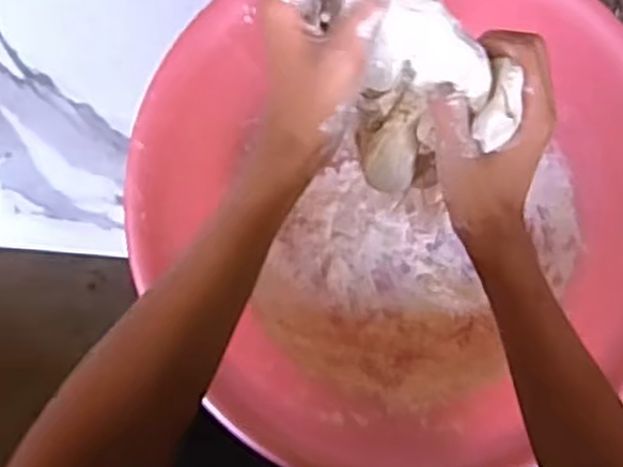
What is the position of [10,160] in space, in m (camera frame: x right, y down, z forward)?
(-0.240, -0.058, 0.690)

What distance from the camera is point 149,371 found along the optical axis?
42.9cm

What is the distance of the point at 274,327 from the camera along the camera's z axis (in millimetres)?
679

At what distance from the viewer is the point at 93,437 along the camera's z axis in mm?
411

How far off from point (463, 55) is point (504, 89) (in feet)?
0.103

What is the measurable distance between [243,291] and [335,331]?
0.229 metres

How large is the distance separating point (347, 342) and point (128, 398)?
0.282 m

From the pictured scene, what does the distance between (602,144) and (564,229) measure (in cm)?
9.2

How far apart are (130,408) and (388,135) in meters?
0.224

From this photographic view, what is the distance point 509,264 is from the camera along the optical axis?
1.593 ft

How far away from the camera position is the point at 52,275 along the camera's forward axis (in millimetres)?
1550

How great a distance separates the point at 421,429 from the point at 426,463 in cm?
4.1

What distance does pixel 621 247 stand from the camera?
24.38 inches

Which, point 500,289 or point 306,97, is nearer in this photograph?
point 306,97

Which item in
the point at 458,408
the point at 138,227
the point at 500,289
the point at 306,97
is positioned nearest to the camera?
the point at 306,97

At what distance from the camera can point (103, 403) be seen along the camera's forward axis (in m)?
0.415

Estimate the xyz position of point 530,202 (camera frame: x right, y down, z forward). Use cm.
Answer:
(19.7, -2.8, 69.2)

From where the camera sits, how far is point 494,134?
1.504 ft

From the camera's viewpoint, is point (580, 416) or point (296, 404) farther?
point (296, 404)

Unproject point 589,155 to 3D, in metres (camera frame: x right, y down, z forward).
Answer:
(0.233, -0.066, 0.640)

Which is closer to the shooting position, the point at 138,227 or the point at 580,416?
the point at 580,416

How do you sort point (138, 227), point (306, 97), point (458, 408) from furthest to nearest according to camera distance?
1. point (458, 408)
2. point (138, 227)
3. point (306, 97)

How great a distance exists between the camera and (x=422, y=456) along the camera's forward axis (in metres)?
0.582
